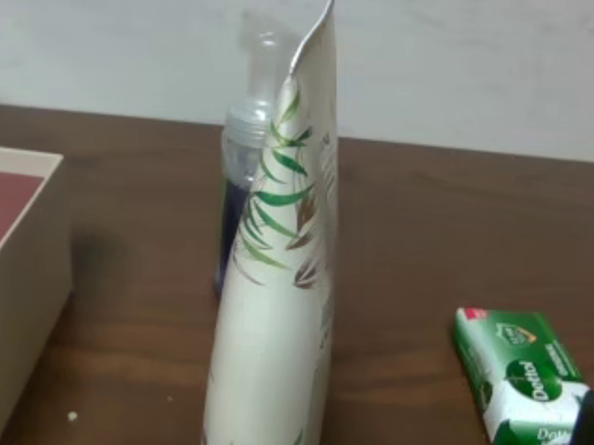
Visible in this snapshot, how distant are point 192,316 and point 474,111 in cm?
38.4

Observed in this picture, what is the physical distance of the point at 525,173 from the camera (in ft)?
2.009

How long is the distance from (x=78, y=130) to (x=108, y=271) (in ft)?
0.744

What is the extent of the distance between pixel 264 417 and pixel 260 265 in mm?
60

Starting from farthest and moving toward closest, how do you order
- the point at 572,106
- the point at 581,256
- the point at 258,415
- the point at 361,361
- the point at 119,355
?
the point at 572,106, the point at 581,256, the point at 361,361, the point at 119,355, the point at 258,415

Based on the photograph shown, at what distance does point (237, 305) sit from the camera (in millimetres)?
211

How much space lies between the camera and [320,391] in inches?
9.07

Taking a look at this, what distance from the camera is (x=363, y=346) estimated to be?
369 millimetres

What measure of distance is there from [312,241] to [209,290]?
8.15 inches

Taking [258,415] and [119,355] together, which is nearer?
[258,415]

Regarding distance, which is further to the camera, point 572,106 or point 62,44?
point 572,106

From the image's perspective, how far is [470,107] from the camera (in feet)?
2.016

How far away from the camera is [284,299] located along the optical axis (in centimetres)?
20.4

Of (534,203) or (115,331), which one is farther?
(534,203)

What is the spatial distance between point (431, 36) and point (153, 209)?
307mm

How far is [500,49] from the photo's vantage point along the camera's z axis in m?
0.583

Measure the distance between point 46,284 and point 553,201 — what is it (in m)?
0.447

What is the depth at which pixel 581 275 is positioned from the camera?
18.40 inches

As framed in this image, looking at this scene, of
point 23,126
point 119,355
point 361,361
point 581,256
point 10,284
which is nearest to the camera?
point 10,284

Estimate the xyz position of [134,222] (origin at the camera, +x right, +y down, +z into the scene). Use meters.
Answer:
(-0.121, 0.000, 0.448)

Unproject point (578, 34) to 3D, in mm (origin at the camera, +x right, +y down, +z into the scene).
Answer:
(263, -177, 579)

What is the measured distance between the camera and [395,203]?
20.65 inches

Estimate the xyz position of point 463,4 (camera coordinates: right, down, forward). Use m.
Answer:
(0.151, -0.199, 0.559)
